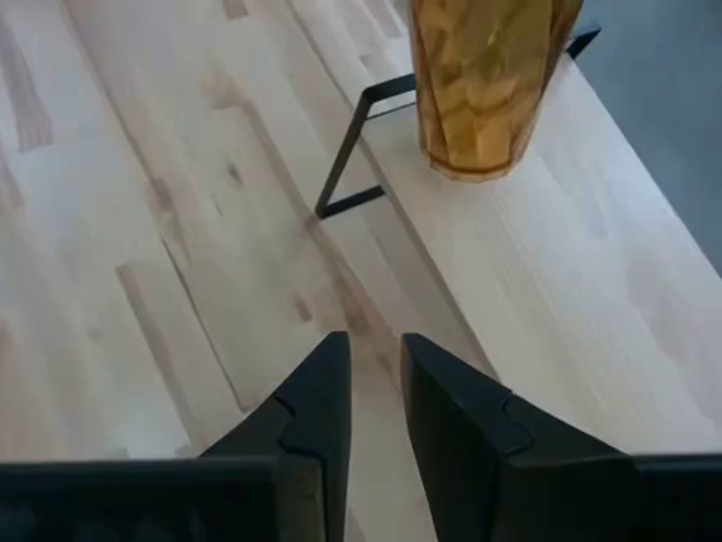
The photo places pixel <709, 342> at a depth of 342 mm.
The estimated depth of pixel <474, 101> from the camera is 253 mm.
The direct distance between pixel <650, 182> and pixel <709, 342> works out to 121 mm.
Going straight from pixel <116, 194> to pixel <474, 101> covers 319 mm.
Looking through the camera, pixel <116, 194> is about 419 mm away.
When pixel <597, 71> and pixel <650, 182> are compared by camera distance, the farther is pixel <597, 71>.
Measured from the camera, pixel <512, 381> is 298 mm away.
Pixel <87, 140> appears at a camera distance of 428 mm.
